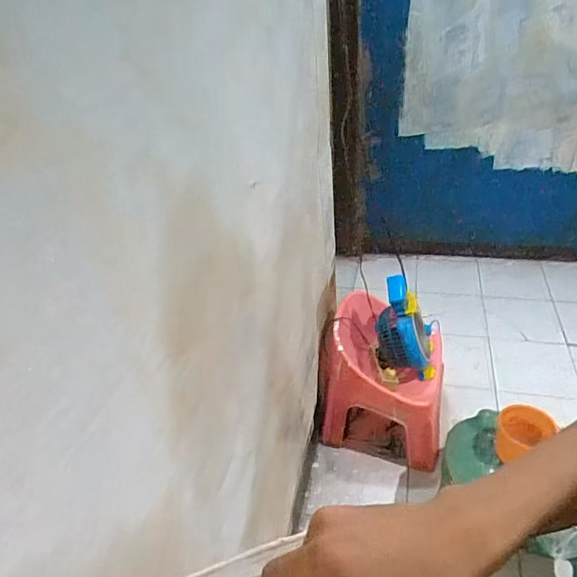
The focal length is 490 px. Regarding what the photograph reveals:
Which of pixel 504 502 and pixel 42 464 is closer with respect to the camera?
pixel 504 502

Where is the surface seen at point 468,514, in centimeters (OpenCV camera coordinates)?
(10.9, 13.7, 29.6)

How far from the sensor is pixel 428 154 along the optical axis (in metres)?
2.25

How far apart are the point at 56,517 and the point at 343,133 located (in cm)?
161.3

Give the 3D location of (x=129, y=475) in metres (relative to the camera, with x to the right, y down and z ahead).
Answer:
(-0.168, 0.198, 0.518)

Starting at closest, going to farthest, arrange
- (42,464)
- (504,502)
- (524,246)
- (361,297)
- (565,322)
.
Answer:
(504,502), (42,464), (361,297), (565,322), (524,246)

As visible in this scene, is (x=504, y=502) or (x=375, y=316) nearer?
(x=504, y=502)

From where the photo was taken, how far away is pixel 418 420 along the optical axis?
56.47 inches

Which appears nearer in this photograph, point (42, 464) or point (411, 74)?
point (42, 464)

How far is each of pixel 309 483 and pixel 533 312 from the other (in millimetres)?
1231

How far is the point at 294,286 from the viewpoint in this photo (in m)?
1.30

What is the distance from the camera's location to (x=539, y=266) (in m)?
2.28

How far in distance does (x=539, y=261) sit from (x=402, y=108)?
38.10 inches

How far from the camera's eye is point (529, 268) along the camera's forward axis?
226.2 cm

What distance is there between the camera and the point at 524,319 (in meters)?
2.04

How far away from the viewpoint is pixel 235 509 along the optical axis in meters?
0.84

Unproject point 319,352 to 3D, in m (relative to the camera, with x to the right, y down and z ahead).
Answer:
(0.090, 0.188, 1.441)

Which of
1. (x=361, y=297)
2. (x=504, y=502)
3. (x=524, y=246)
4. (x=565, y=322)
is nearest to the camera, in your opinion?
(x=504, y=502)

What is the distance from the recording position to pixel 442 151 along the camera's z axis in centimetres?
225.4

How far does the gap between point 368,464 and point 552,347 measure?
936 mm

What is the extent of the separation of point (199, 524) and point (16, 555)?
386 millimetres

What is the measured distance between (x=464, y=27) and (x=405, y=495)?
163.7 centimetres

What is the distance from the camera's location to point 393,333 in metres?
1.45
